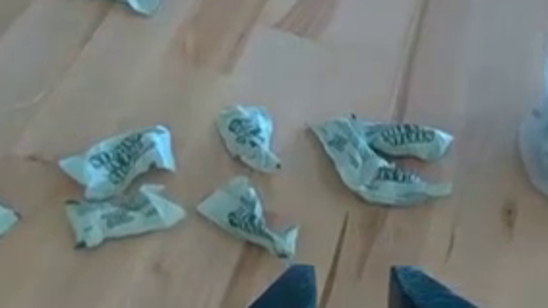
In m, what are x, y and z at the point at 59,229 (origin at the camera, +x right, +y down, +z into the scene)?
(-0.102, 0.036, 0.303)

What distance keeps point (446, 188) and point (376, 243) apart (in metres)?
0.051

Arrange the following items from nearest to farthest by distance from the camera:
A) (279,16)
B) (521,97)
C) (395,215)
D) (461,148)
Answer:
1. (395,215)
2. (461,148)
3. (521,97)
4. (279,16)

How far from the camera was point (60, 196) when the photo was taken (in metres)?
0.315

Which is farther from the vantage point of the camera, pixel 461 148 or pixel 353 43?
pixel 353 43

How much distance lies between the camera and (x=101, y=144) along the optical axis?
32.6 cm

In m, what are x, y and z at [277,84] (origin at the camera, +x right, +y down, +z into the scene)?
(0.003, -0.040, 0.371)

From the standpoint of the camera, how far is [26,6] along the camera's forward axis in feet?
1.290

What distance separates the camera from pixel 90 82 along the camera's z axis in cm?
36.1

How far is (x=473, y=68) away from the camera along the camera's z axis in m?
0.392

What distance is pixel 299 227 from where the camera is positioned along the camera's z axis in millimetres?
314

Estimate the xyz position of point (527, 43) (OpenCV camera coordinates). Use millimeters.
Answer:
(166, -72, 410)

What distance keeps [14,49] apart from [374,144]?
211 mm

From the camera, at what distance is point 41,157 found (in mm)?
327

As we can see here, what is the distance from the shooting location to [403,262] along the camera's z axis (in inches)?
12.03

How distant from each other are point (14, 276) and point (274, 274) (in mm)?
118

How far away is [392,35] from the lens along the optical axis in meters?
0.403

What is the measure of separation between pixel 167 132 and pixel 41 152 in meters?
0.064

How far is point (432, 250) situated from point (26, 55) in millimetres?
250

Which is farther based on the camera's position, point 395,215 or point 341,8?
point 341,8

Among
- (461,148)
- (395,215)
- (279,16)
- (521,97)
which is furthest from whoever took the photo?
(279,16)

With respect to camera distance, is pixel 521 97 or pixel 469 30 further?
pixel 469 30

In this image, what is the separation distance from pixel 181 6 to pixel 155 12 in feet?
0.053
